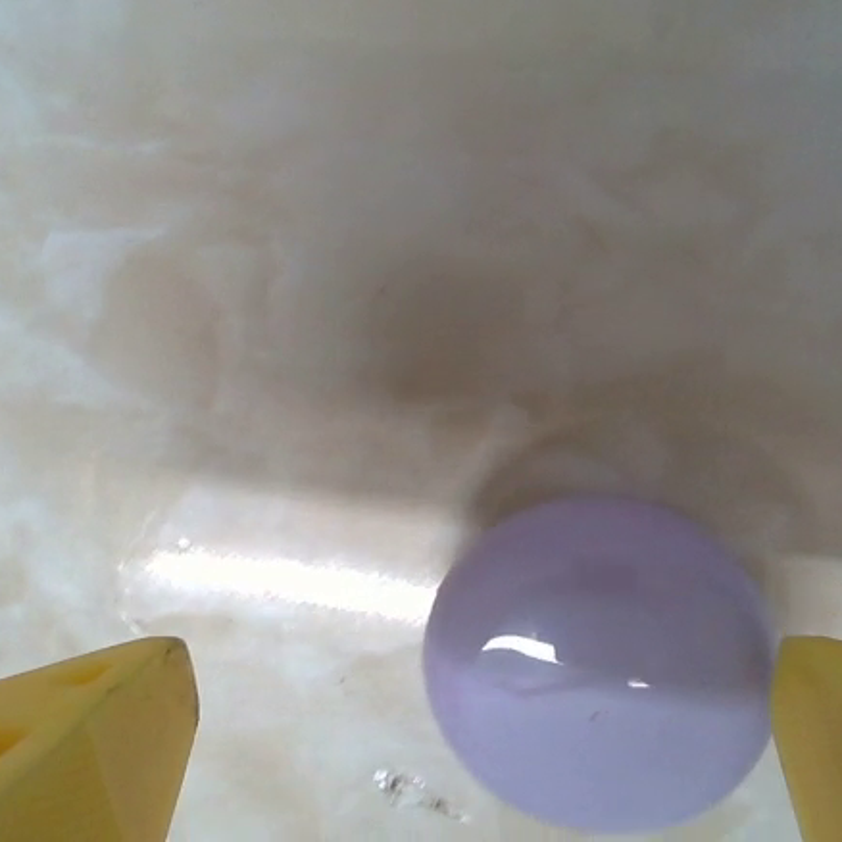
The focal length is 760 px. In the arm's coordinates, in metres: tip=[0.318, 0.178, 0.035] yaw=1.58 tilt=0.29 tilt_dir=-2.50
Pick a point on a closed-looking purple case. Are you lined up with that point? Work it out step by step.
Closed-looking purple case: pixel (600, 664)
Spot straight below the gripper: (494, 637)
Offset right in the image ≈ 0.014 m
Offset up in the image ≈ -0.002 m
Image right, in the arm's axes = (cos(yaw), sin(yaw)) = (cos(1.58), sin(1.58)) = (-0.009, 1.000)
Image up, in the arm's axes = (-sin(yaw), cos(yaw)) = (-1.000, -0.009)
Move = offset right · image right + offset up · image up = 0.014 · (-0.009, 1.000) + (-0.002) · (-1.000, -0.009) = (0.002, 0.014) m
Goal = tip + move = (0.318, 0.178) + (0.002, 0.014) = (0.320, 0.192) m
Length of the move = √(0.002² + 0.014²) = 0.014 m
Lined up (within 0.02 m)? 0.014 < 0.02, so yes
